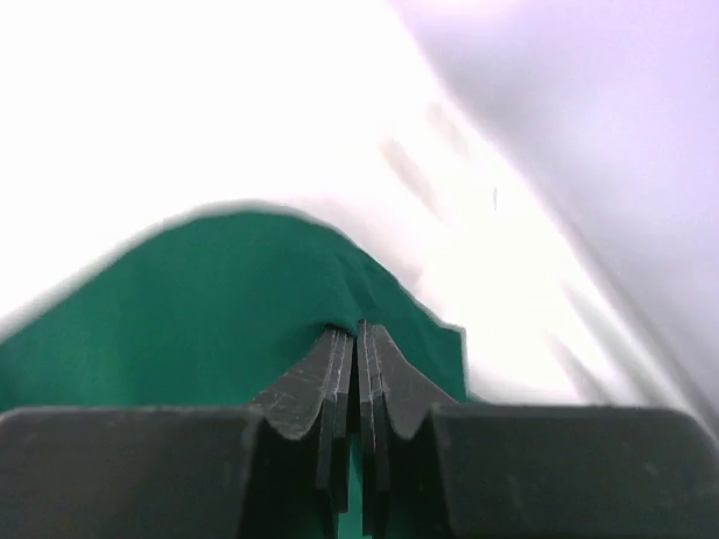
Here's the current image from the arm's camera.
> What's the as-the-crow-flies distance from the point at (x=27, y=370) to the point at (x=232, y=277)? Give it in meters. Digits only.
0.098
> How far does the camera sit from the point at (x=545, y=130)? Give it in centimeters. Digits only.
25.5
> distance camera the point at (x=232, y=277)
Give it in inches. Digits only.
8.6
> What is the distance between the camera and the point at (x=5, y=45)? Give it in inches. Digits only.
8.5
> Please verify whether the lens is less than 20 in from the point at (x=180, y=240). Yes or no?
Yes
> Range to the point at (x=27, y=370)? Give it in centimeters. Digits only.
20.1
